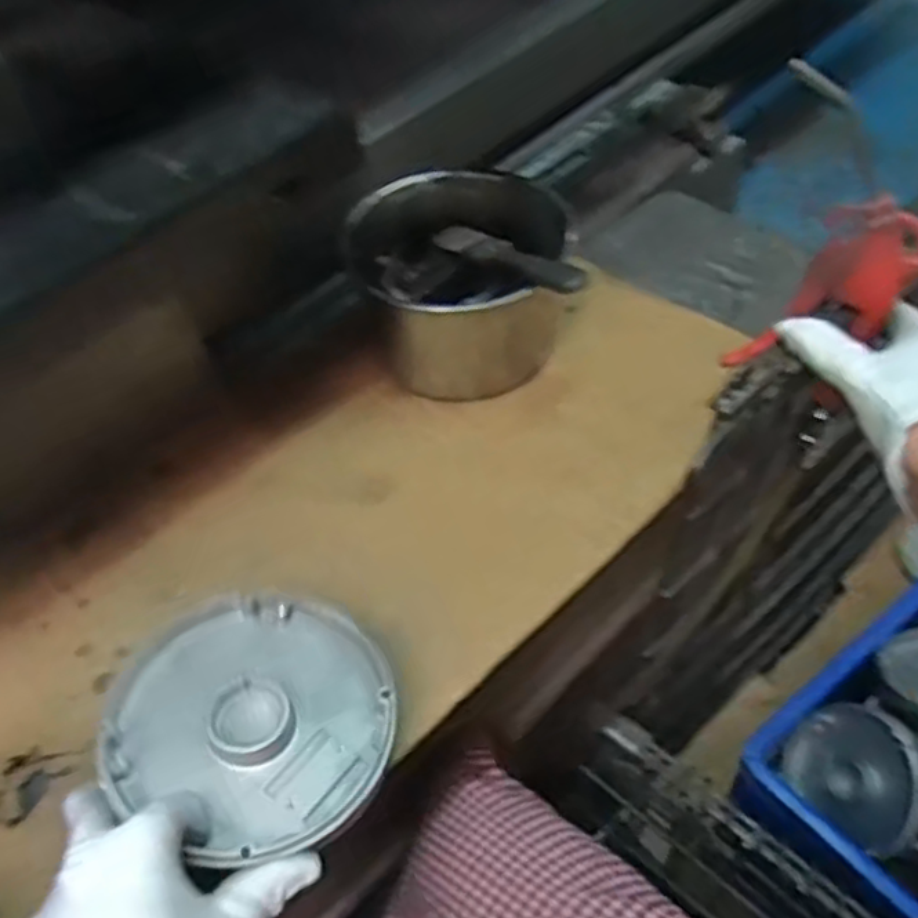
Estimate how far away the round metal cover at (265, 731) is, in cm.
43.4
